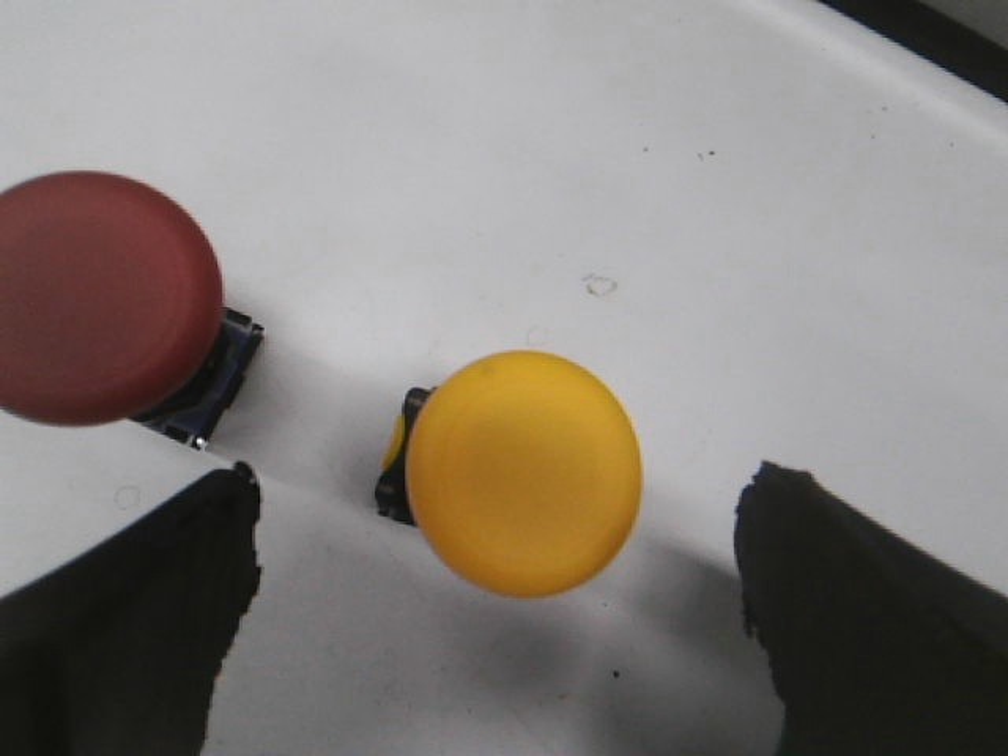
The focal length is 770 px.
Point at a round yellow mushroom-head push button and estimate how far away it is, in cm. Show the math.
Pixel: (523, 474)
Edge pixels: (474, 583), (559, 356)
Size in the image = √((559 - 474)² + (583 - 356)²) = 242 px
Actual size ≈ 3.9 cm
Depth = focal length × actual size / size in the image = 770 × 3.9 / 242 = 12.4 cm
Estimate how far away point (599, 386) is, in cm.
13.1
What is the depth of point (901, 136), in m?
0.243
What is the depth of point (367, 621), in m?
0.186
